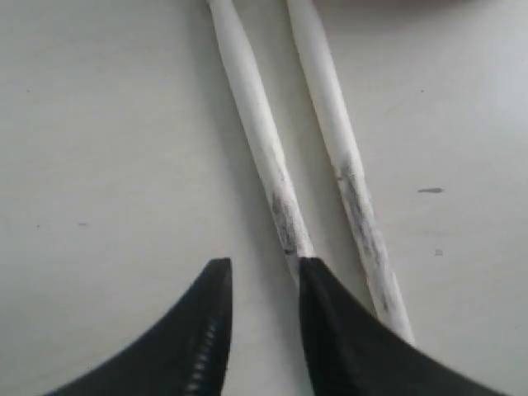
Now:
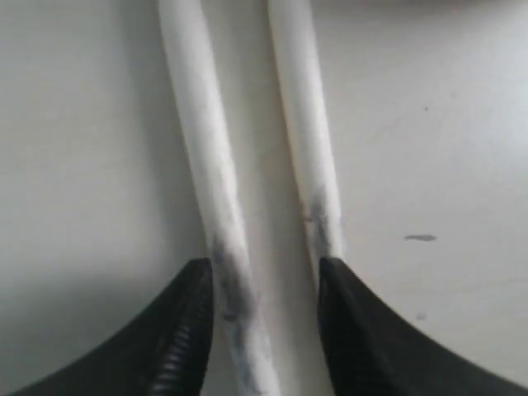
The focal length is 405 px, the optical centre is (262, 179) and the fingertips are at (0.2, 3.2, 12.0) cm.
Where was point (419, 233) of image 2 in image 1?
[429, 187]
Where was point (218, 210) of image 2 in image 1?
[273, 175]
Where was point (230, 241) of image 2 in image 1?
[285, 196]
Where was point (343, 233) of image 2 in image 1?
[367, 187]
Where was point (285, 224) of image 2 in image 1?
[323, 183]
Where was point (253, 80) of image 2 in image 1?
[288, 82]
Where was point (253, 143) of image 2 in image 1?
[293, 126]
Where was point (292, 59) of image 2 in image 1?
[314, 64]
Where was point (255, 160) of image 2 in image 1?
[295, 137]
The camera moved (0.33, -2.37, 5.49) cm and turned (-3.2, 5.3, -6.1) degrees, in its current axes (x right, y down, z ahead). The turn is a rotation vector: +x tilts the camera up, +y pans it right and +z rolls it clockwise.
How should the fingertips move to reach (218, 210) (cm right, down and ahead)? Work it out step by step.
Match in image 1: (273, 175)
Lens distortion: small
With the camera's turn undone = (273, 175) rotated by (3.2, -5.3, 6.1) degrees = (237, 152)
Shift in y = 152 − 210 = -58 px
Pixels from centre = 152 − 179 = -27 px
Depth = (focal length × move down − pixels from centre × move ahead) / shift = (405 × (-2.37) − (-27) × 5.49) / (-58) = (-959.85 − (-148.23)) / (-58) = -811.62 / (-58) = 14.0 cm
Right of the camera = (x − centre x) × depth / focal length = (218 − 262) × 14.0 / 405 = -1.5 cm
Down from the camera = (y − centre y) × depth / focal length = (210 − 179) × 14.0 / 405 = 1.1 cm
From the fingertips = (right, down, depth) − fingertips = (-1.5, 1.1, 14.0) − (0.2, 3.2, 12.0) = (-1.7, -2.1, 2.0) cm
Between the fingers? no
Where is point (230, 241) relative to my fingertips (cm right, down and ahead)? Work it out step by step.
Match in image 1: (285, 196)
Lens distortion: small
With the camera's turn undone = (285, 196) rotated by (3.2, -5.3, 6.1) degrees = (247, 174)
Shift in y = 174 − 241 = -67 px
Pixels from centre = 174 − 179 = -5 px
Depth = (focal length × move down − pixels from centre × move ahead) / shift = (405 × (-2.37) − (-5) × 5.49) / (-67) = (-959.85 − (-27.45)) / (-67) = -932.4 / (-67) = 13.9 cm
Right of the camera = (x − centre x) × depth / focal length = (230 − 262) × 13.9 / 405 = -1.1 cm
Down from the camera = (y − centre y) × depth / focal length = (241 − 179) × 13.9 / 405 = 2.1 cm
From the fingertips = (right, down, depth) − fingertips = (-1.1, 2.1, 13.9) − (0.2, 3.2, 12.0) = (-1.3, -1.1, 1.9) cm
Between the fingers? no
